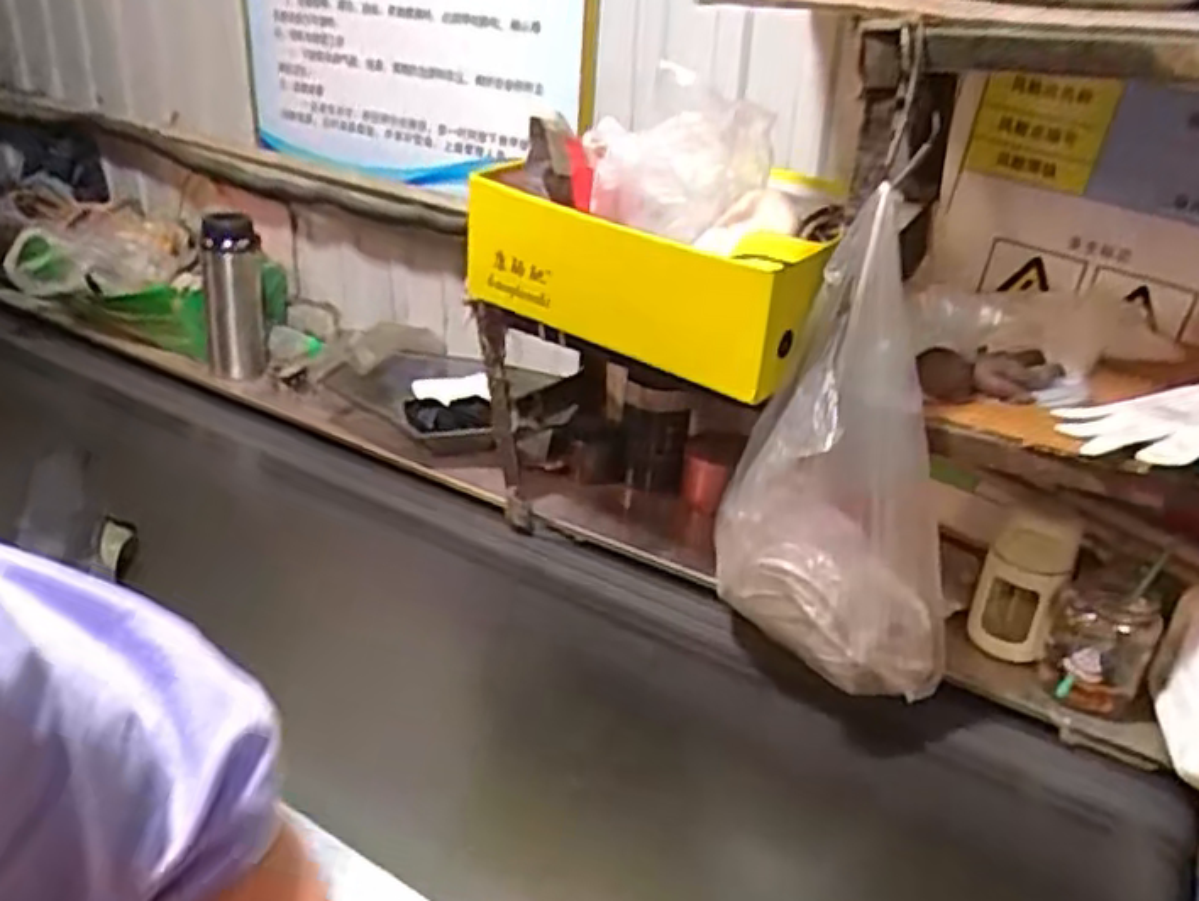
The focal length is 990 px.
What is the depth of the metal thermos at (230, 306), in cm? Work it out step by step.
Opposite edges: (229, 211), (238, 381)
True span across the line of sight ≈ 23.9 cm
Span in pixels = √((238 - 229)² + (381 - 211)²) = 170 px
Depth = focal length × true span / span in pixels = 990 × 23.9 / 170 = 139.2 cm
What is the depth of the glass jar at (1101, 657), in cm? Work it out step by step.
Opposite edges: (1116, 590), (1088, 714)
True span across the line of sight ≈ 11.6 cm
Span in pixels = √((1116 - 1088)² + (714 - 590)²) = 127 px
Depth = focal length × true span / span in pixels = 990 × 11.6 / 127 = 90.4 cm
